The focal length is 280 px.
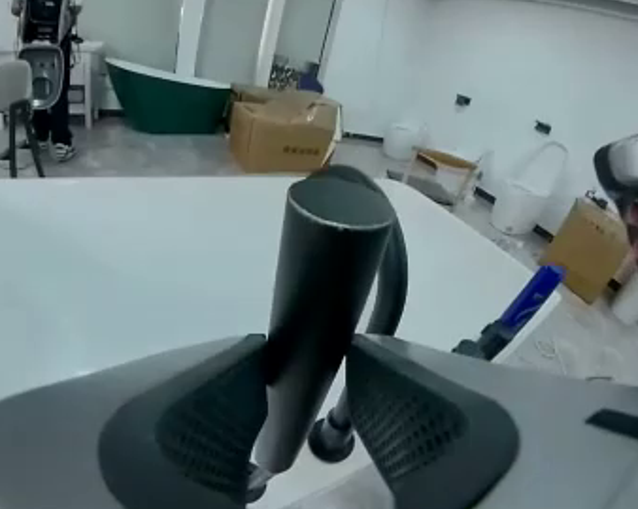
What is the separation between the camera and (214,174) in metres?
2.053

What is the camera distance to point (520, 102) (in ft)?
8.472

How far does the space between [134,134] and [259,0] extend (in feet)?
7.026

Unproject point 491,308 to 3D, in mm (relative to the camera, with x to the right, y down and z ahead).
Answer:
(447, 153, 702)

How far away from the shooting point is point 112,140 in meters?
2.030

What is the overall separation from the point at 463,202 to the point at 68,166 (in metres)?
3.618

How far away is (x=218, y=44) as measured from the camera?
2590 mm

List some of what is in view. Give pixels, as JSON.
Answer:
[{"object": "handle", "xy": [327, 257]}]

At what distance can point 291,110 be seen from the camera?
2170mm

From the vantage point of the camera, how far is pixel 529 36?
87.66 inches

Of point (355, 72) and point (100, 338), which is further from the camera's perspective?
point (355, 72)

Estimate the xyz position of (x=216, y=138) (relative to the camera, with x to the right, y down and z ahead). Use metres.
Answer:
(-1.062, -1.169, 2.644)

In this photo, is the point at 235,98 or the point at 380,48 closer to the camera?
the point at 235,98

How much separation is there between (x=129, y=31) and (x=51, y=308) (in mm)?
3308

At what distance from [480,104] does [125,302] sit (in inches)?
156.57

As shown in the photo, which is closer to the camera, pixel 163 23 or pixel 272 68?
pixel 163 23

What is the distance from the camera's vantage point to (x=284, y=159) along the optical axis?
2282 mm

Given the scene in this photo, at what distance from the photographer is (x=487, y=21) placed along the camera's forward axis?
8.395ft
